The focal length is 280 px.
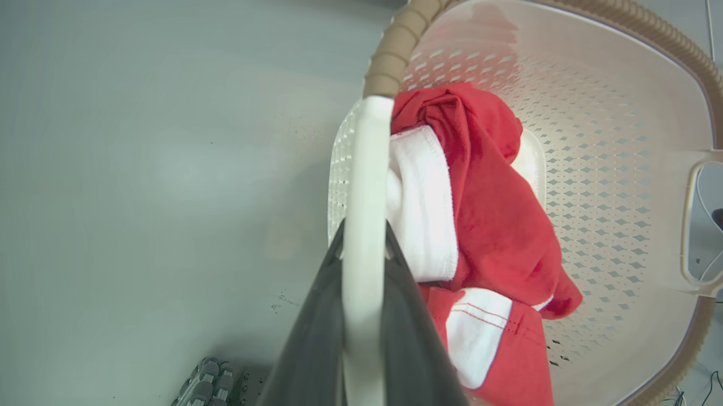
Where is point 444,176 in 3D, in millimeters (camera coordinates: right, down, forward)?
(40, -19, 135)

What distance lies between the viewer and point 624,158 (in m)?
0.20

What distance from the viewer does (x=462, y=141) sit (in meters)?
0.14

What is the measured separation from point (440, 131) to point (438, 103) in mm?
16

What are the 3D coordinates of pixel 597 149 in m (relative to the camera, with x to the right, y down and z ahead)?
(0.189, -0.054, 0.214)

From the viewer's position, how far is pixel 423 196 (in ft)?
0.44

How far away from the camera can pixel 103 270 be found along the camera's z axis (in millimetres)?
233

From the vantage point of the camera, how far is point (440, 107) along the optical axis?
5.75 inches

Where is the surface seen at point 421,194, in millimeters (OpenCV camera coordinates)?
(29, -10, 134)

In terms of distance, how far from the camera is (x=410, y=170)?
135mm

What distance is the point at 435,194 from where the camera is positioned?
13.4cm

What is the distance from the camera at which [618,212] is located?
0.22 m

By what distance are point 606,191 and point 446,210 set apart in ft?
0.60

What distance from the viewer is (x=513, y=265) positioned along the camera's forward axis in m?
0.15
